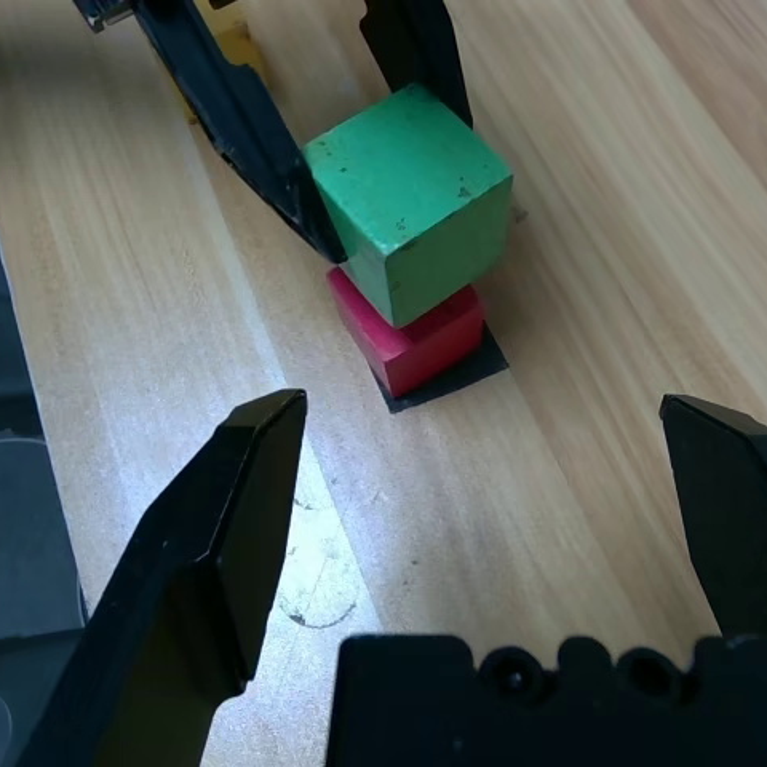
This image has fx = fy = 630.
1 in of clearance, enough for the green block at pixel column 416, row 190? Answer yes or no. no
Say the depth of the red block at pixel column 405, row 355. approx. 21 cm
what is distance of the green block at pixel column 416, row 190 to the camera approx. 16 cm
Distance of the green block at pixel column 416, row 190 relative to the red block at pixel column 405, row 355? approx. 7 cm
